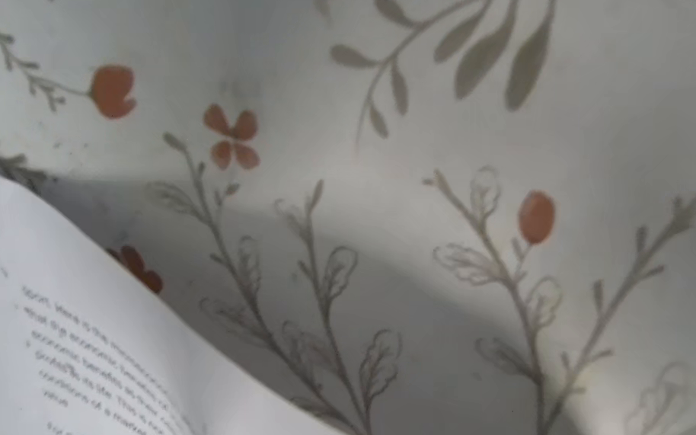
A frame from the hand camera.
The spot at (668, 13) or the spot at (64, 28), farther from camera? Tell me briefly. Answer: The spot at (64, 28) is more distant.
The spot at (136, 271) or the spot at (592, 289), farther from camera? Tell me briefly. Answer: The spot at (136, 271) is more distant.
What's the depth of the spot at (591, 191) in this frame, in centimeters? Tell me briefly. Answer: The spot at (591, 191) sits about 7.2 centimetres away.
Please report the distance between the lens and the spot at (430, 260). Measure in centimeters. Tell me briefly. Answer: Close to 8.8 centimetres.
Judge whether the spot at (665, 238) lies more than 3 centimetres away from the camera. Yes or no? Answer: Yes
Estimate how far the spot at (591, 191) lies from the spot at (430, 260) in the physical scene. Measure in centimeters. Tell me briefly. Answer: About 2.9 centimetres.
